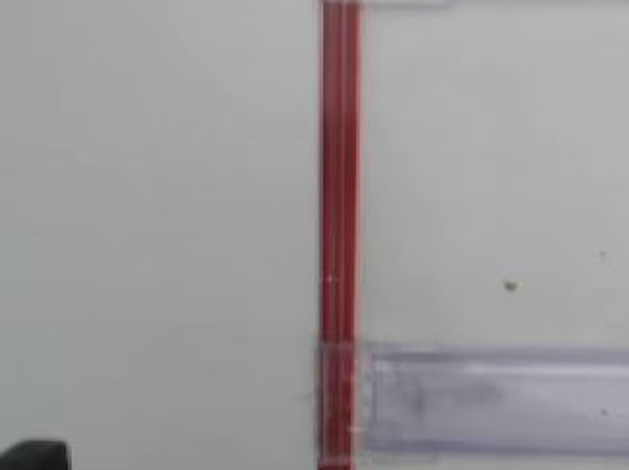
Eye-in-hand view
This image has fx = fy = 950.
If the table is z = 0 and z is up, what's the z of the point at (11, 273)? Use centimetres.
Around 0.0 centimeters
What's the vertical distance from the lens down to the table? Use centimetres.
Around 27.5 centimeters
